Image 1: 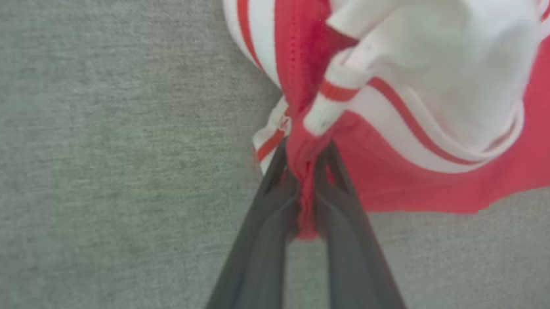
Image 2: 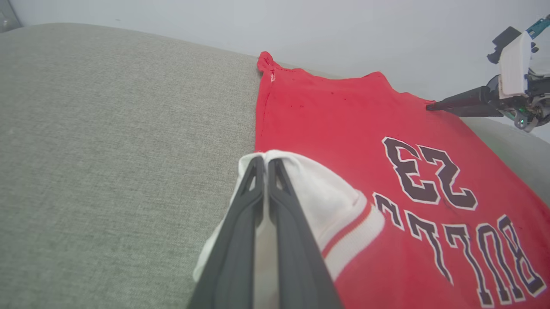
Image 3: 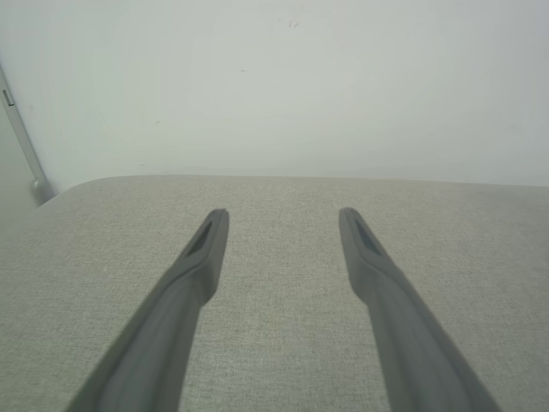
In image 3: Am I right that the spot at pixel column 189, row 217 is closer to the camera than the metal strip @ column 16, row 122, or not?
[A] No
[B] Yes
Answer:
[B]
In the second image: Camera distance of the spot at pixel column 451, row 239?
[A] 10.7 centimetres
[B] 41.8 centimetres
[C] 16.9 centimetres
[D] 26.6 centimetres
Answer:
[C]
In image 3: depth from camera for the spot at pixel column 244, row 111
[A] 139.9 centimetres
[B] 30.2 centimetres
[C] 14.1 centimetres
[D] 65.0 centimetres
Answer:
[D]
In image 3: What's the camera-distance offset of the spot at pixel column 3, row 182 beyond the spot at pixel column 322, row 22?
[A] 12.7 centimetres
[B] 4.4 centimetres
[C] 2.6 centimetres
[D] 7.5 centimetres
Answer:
[A]
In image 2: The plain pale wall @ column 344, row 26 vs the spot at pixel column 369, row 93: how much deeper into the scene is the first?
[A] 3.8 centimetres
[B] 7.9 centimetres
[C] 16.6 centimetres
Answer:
[C]
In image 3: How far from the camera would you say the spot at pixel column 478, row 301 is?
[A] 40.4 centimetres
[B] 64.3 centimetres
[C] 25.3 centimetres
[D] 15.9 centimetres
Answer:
[C]
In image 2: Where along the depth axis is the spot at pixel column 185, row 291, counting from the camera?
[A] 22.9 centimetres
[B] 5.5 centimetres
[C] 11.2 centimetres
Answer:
[C]
